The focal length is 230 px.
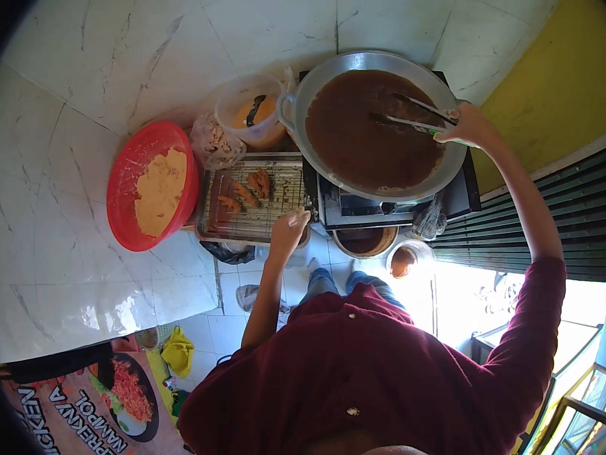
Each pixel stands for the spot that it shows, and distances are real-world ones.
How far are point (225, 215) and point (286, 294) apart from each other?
776mm

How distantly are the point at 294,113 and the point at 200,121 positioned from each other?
0.387 meters

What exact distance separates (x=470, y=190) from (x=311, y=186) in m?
0.400

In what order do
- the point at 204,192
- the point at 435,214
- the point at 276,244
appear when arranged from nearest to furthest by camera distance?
the point at 276,244 → the point at 435,214 → the point at 204,192

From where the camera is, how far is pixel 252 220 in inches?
28.65

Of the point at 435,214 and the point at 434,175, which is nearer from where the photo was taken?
the point at 434,175

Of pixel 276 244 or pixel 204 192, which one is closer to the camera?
pixel 276 244

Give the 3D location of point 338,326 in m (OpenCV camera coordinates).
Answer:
(0.042, 0.121, 0.267)

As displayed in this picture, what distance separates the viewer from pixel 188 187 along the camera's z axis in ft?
1.984

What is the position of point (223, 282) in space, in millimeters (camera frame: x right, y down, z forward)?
(-527, 363, 1460)

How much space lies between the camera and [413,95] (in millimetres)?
500

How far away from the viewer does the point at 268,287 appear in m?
0.430

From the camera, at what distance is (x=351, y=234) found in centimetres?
139.3

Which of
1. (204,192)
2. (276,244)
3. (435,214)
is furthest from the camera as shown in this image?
(204,192)

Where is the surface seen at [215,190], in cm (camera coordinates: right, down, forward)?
(-29.9, -12.4, 74.7)

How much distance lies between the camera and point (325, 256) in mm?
1371

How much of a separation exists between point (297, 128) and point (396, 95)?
0.277 metres

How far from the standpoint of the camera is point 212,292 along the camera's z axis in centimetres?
137.3

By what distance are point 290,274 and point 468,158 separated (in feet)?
3.746

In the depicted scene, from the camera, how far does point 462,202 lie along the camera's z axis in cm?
51.2

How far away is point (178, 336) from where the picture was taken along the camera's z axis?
1.440 meters

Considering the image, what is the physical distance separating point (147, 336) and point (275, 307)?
61.47 inches
